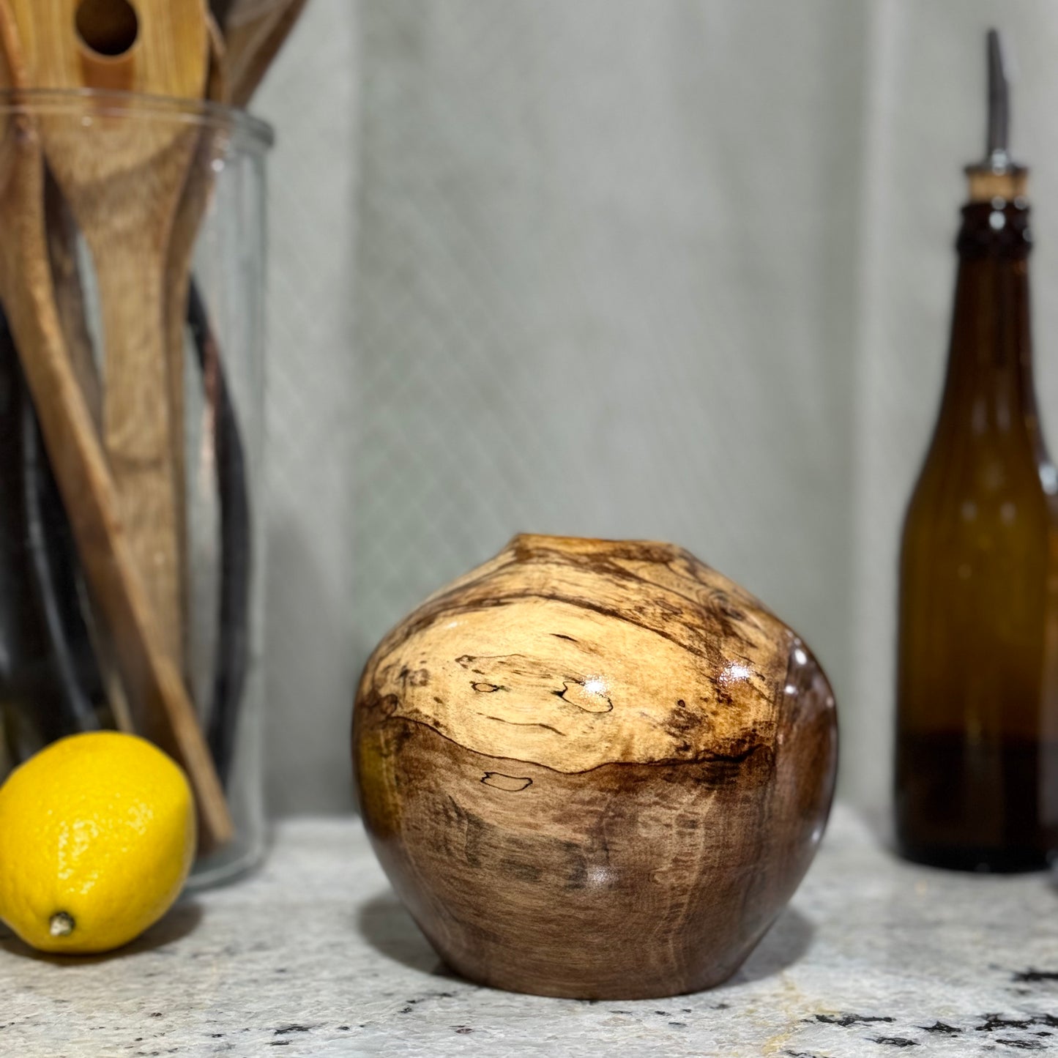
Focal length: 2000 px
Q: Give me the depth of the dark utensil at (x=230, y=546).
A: 71.3 cm
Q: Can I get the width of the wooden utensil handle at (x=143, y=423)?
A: 2.6 cm
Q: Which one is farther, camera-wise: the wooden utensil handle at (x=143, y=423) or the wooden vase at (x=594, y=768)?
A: The wooden utensil handle
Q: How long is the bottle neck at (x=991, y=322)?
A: 8.4 cm
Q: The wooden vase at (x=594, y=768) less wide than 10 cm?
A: No
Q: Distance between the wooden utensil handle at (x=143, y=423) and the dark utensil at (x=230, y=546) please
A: 5.8 cm
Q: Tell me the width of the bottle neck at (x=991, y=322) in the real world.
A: 2.7 cm
